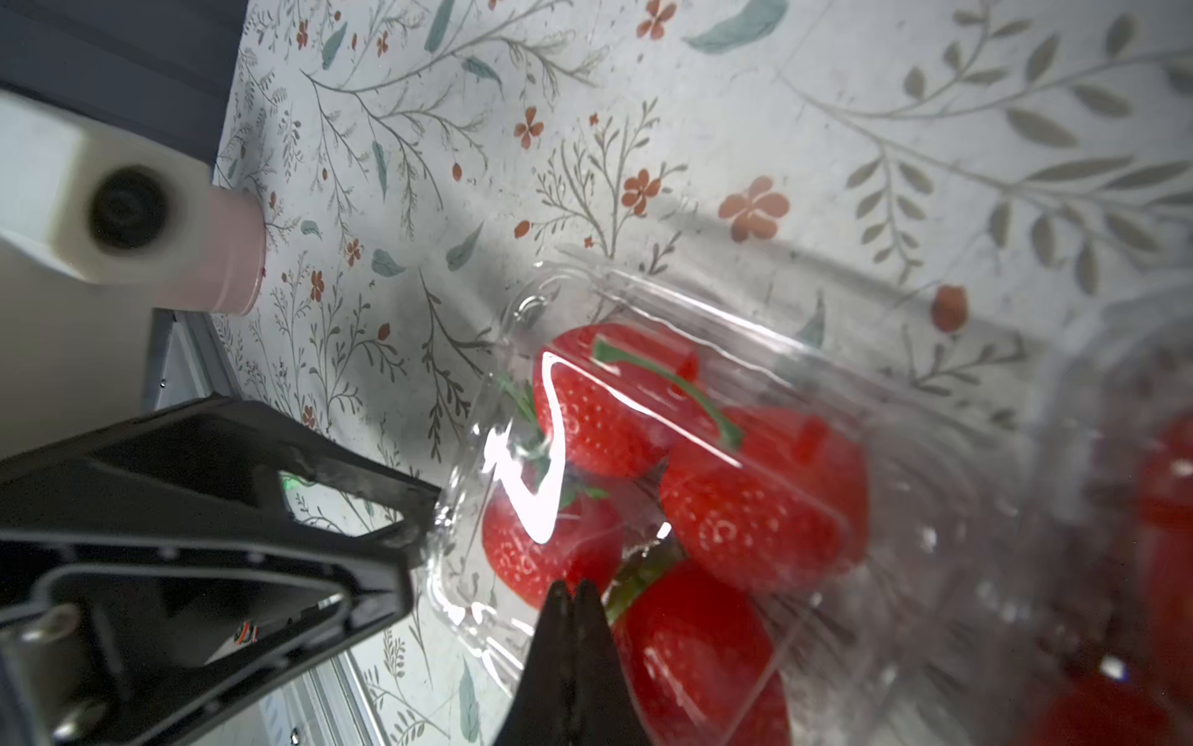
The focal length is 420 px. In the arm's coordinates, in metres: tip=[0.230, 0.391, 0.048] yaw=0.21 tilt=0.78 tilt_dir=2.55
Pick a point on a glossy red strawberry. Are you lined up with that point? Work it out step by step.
Glossy red strawberry: pixel (693, 643)
Going straight down, the gripper lands at: (653, 553)
Error right in the picture ≈ 0.025 m
Error up in the picture ≈ 0.000 m
Picture right, in the arm's axes = (cos(yaw), sin(yaw)) = (cos(0.21), sin(0.21)) = (0.978, 0.208)
Picture up, in the arm's axes = (-sin(yaw), cos(yaw)) = (-0.208, 0.978)
Move = error right · picture right + error up · picture up = 0.025 · (0.978, 0.208) + 0.000 · (-0.208, 0.978) = (0.024, 0.005) m
Target = tip + move = (0.230, 0.391) + (0.024, 0.005) = (0.254, 0.396) m
Distance to move = √(0.024² + 0.005²) = 0.025 m
Lined up (within 0.02 m)? 0.025 ≥ 0.02, so no
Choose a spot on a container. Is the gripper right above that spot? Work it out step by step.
Container: pixel (768, 503)
Going straight down, the gripper lands at: (653, 553)
Error right in the picture ≈ 0.039 m
Error up in the picture ≈ 0.025 m
Picture right, in the arm's axes = (cos(yaw), sin(yaw)) = (cos(0.21), sin(0.21)) = (0.978, 0.208)
Picture up, in the arm's axes = (-sin(yaw), cos(yaw)) = (-0.208, 0.978)
Move = error right · picture right + error up · picture up = 0.039 · (0.978, 0.208) + 0.025 · (-0.208, 0.978) = (0.033, 0.033) m
Target = tip + move = (0.230, 0.391) + (0.033, 0.033) = (0.263, 0.424) m
Distance to move = √(0.033² + 0.033²) = 0.047 m
Lined up (within 0.02 m)? 0.047 ≥ 0.02, so no
